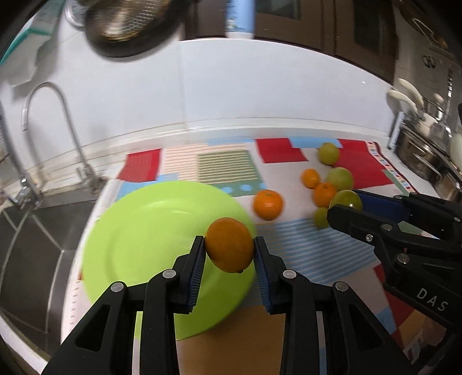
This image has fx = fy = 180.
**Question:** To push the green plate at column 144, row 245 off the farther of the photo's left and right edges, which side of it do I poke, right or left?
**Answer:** left

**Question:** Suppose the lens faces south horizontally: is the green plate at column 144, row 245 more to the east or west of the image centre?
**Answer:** east

